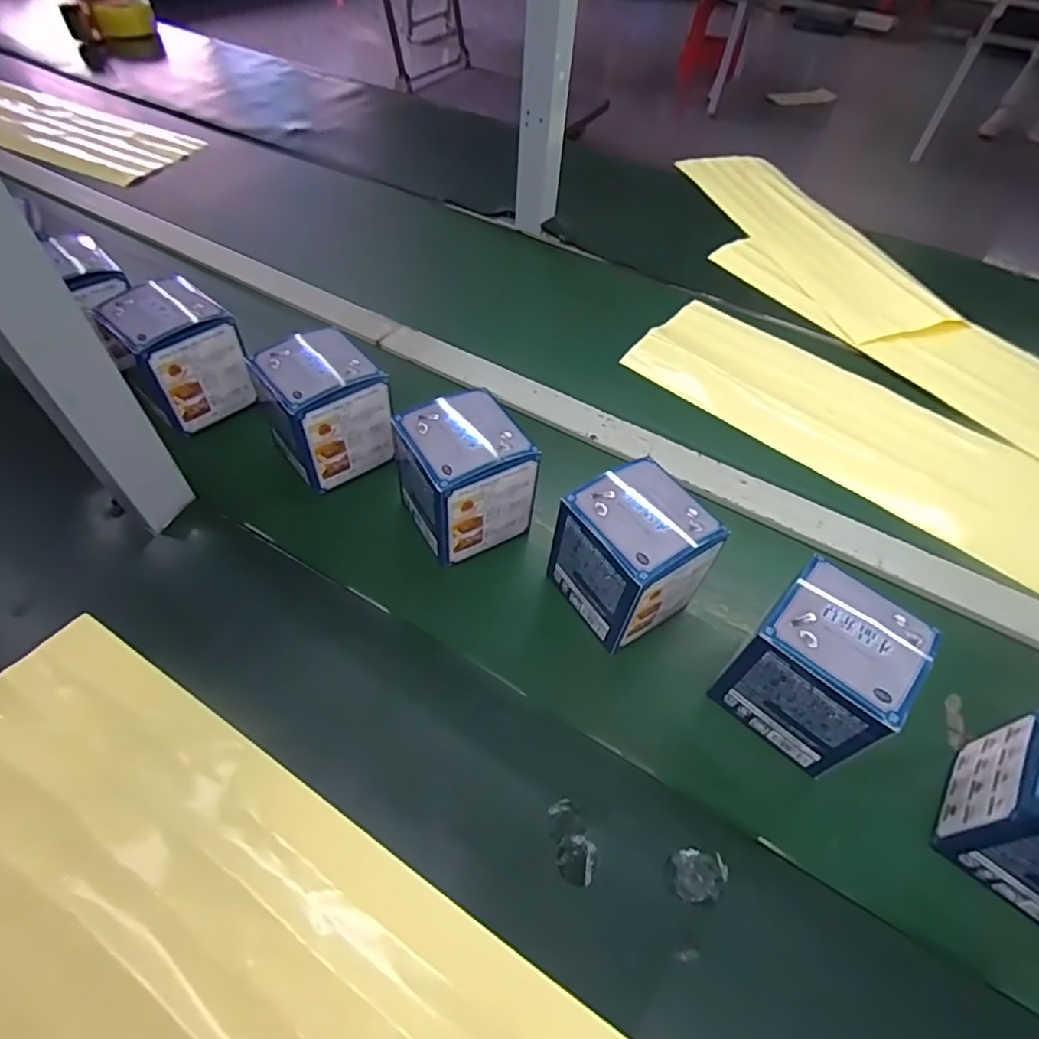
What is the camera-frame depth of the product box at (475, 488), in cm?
43.7
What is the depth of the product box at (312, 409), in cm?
47.0
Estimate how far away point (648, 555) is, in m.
0.363
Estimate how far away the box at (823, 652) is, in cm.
35.9
